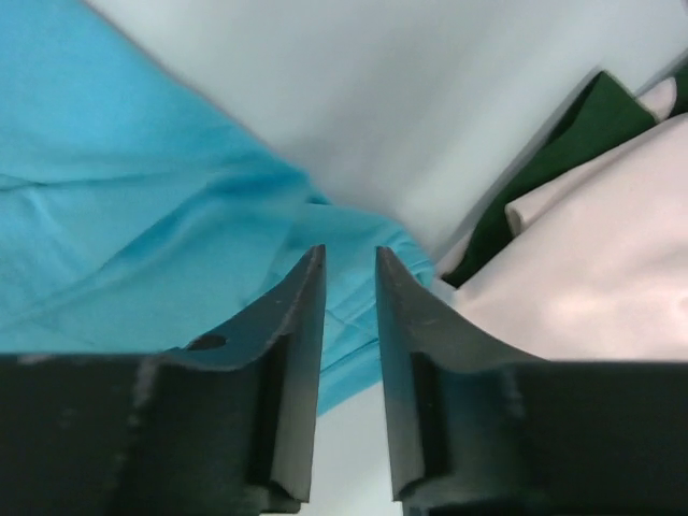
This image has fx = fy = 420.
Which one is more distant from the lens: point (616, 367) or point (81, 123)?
point (81, 123)
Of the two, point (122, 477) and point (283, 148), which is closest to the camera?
point (122, 477)
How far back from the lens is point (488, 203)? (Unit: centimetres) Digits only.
22.3
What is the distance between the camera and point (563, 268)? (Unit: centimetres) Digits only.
22.0
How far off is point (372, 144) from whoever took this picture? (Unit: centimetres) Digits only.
20.2
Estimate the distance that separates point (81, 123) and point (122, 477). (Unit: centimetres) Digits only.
17.6
